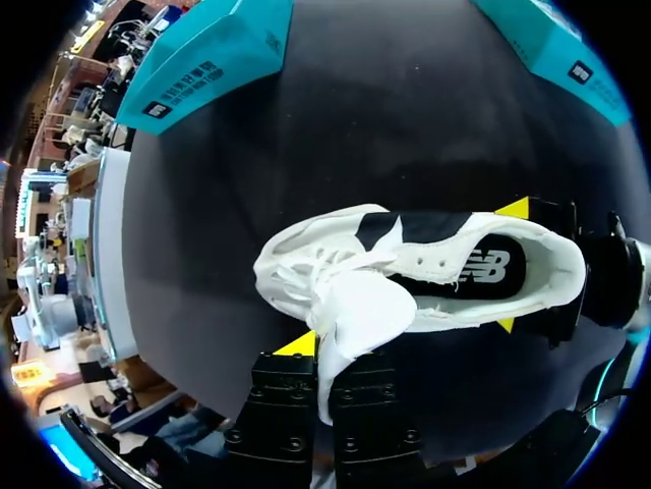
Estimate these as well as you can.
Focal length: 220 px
3D dist the spot at (431, 111) to the spot at (367, 189) (metres) = 0.13
measured depth of the spot at (438, 416) (metres) = 0.20
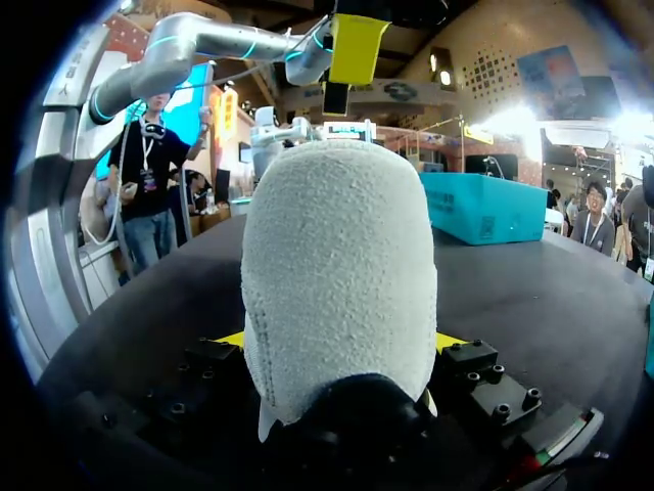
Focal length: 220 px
3D dist the spot at (463, 110) to the spot at (389, 80) (metres) = 2.35
measured depth of the spot at (446, 191) (metres) = 0.44
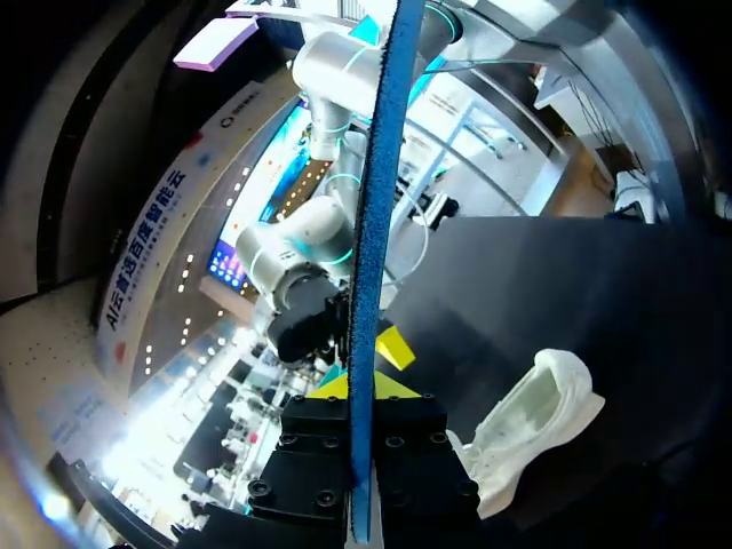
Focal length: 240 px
3D dist the spot at (221, 364) to the spot at (495, 94) (metres) = 7.33
measured depth of the spot at (335, 101) (metres) = 0.31
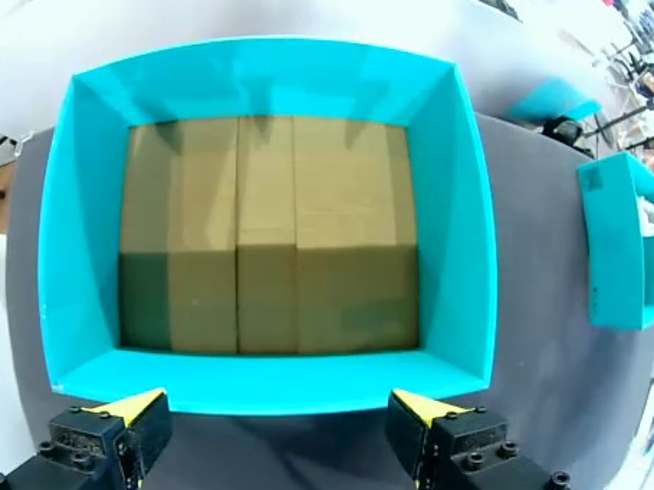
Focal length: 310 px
3D dist the spot at (56, 342) to the spot at (485, 417) (metres) = 0.29
measured depth of the spot at (316, 302) (metres) = 0.33
